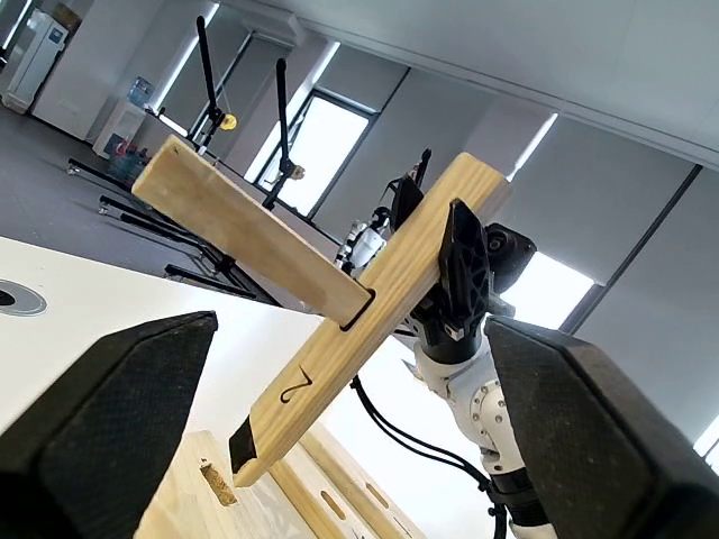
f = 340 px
From the camera's point of view, is the spot at pixel (x=47, y=307) or the spot at pixel (x=420, y=294) farther away? Tell me briefly.
=> I'd go with the spot at pixel (x=47, y=307).
i need the depth for the spot at pixel (x=508, y=456)
Report lengths in centimeters. Tell me briefly.
=> It's roughly 27.0 cm from the lens.
The joined leg at (x=375, y=326) closer than 50 cm to the lens?
=> Yes
So which is further, the spot at pixel (x=481, y=190) or the spot at pixel (x=494, y=268)? Tell me briefly.
=> The spot at pixel (x=494, y=268) lies farther out.
The spot at pixel (x=440, y=285) — depth, in centimeters? Tell me briefly.
=> Its depth is about 20.1 cm.
Find the depth of the spot at pixel (x=555, y=504). Report lengths in centimeters. Tell me briefly.
=> 6.5 cm from the camera.
